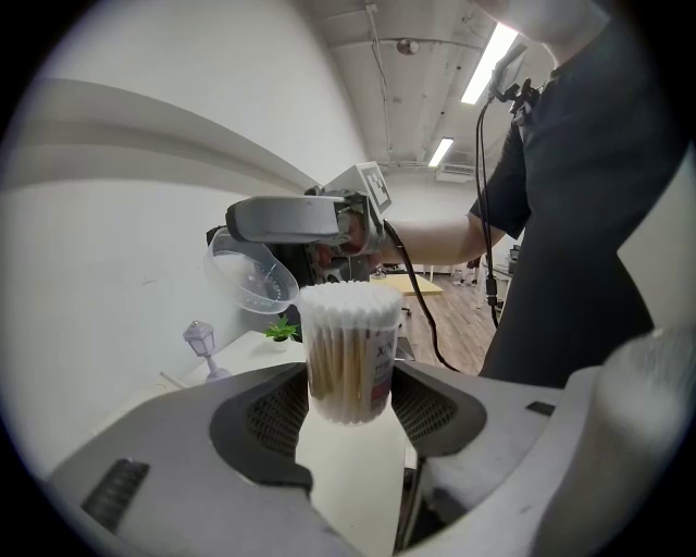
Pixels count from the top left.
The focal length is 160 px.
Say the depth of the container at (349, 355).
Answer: 78 mm
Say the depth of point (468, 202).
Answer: 3816 mm
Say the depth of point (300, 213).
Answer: 102 mm
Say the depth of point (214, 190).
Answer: 473 mm
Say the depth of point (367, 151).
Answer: 2949 mm
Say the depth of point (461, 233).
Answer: 235 mm
